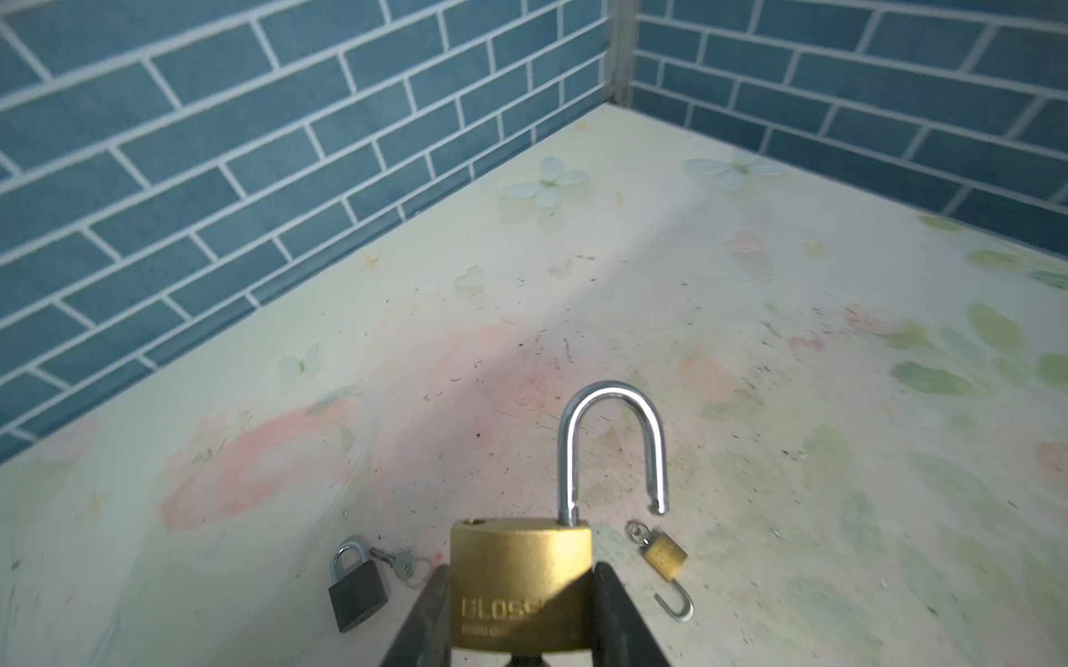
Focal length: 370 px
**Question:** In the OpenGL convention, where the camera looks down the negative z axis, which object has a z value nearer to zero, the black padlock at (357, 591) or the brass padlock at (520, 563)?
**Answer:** the brass padlock

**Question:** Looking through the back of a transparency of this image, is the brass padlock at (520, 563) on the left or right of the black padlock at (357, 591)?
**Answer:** left

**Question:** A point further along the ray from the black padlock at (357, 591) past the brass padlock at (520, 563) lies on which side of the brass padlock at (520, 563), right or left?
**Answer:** right

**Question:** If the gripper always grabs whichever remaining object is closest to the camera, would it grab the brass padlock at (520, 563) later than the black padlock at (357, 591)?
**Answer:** no

